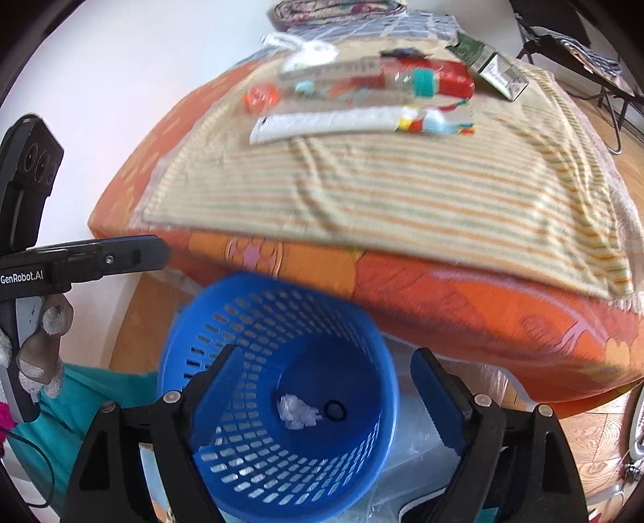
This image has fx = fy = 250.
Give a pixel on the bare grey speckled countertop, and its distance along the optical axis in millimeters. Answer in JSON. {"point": null, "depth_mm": null}
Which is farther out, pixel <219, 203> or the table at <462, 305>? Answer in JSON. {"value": "pixel <219, 203>"}
